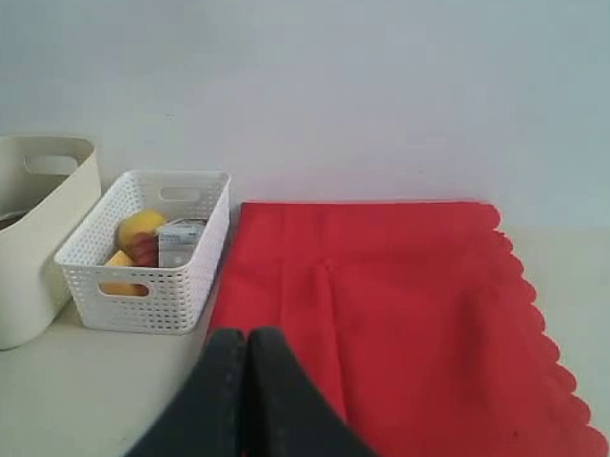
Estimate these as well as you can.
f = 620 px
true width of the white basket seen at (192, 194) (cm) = 17.3
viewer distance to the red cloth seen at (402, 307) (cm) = 63.5
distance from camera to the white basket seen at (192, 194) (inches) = 31.7
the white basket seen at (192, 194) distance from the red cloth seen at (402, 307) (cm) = 30.8
